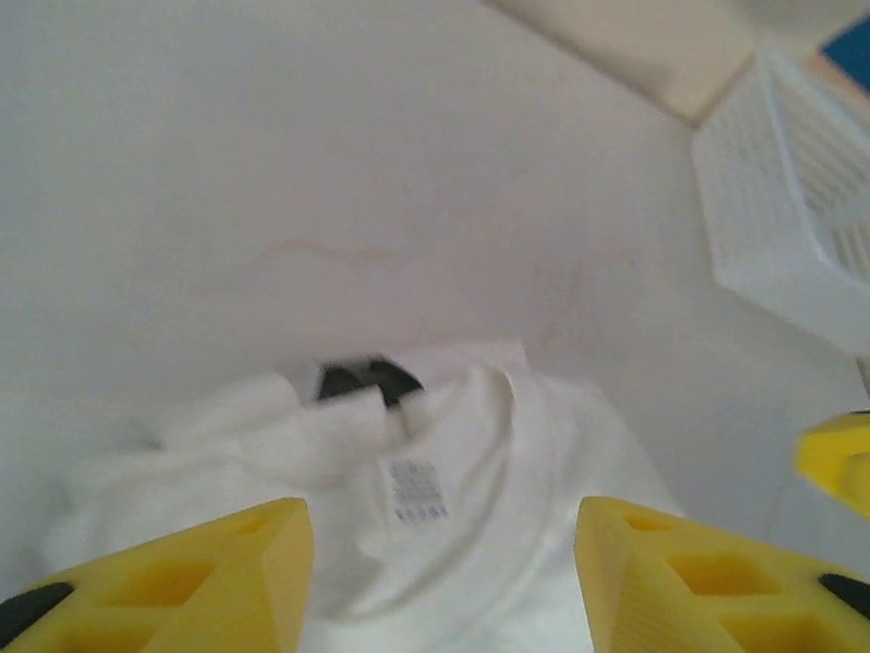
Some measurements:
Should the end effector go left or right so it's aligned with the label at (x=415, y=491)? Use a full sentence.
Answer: Horizontally, the label at (x=415, y=491) is offset from the gripper to the left.
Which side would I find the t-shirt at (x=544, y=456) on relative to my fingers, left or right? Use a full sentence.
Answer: The side of the gripper that the t-shirt at (x=544, y=456) is on is the right.
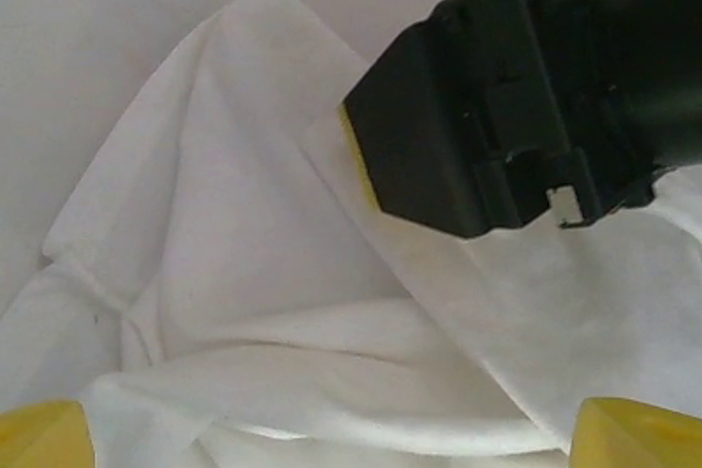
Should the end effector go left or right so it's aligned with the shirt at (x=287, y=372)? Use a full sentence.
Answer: Horizontally, the shirt at (x=287, y=372) is offset from the gripper to the left.
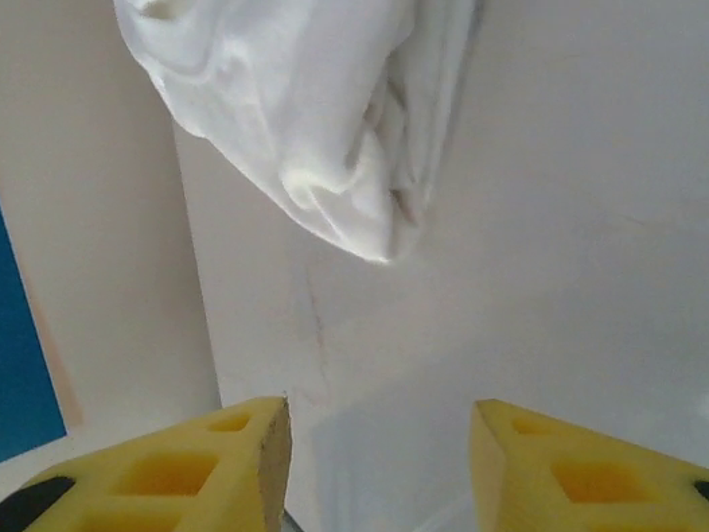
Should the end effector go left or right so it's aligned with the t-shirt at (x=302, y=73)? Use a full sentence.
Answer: Horizontally, the t-shirt at (x=302, y=73) is offset from the gripper to the left.
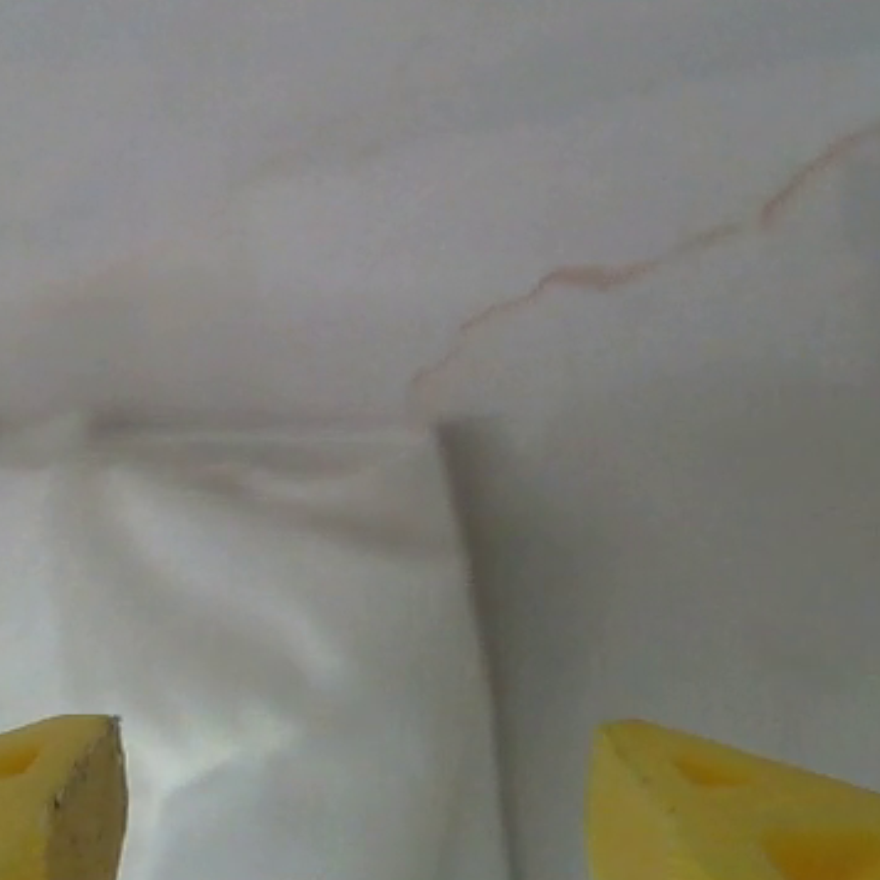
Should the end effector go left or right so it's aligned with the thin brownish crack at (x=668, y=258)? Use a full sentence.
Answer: Horizontally, the thin brownish crack at (x=668, y=258) is offset from the gripper to the right.
